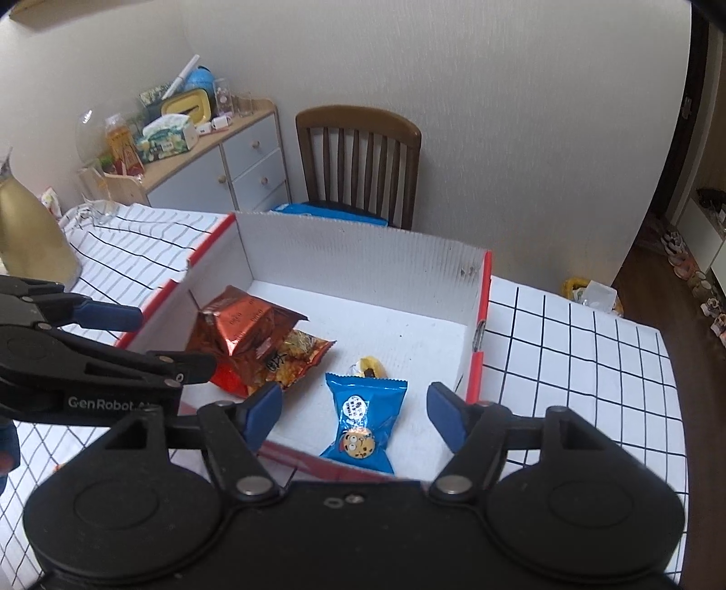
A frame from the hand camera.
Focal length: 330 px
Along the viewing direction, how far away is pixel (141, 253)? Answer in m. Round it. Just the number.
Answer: 0.50
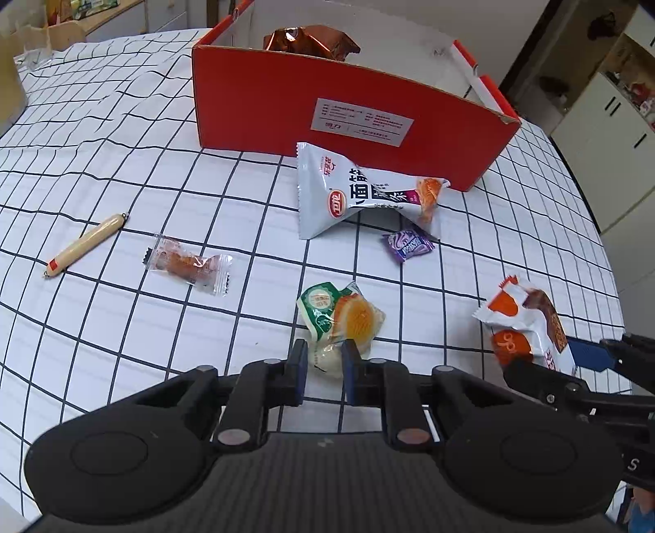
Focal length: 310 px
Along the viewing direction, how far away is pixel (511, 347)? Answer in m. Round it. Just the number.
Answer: 0.15
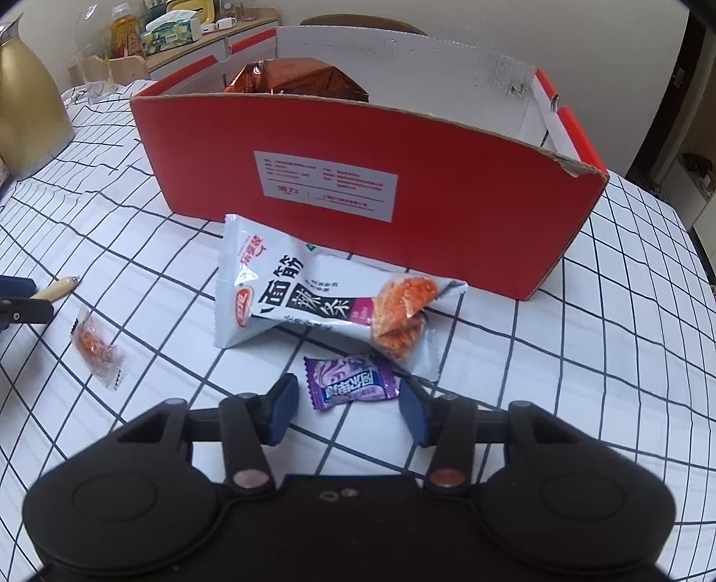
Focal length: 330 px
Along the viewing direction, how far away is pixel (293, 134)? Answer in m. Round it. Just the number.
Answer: 0.15
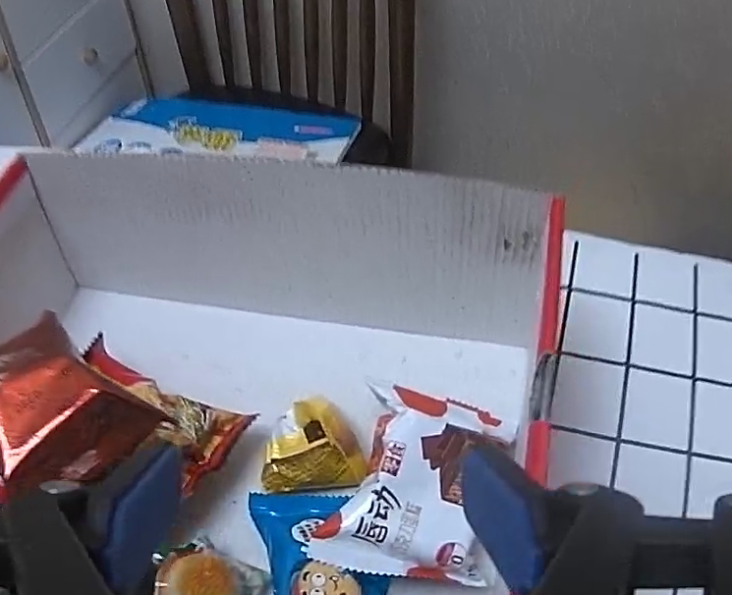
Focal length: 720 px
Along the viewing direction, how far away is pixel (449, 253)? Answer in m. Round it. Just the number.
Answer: 0.35
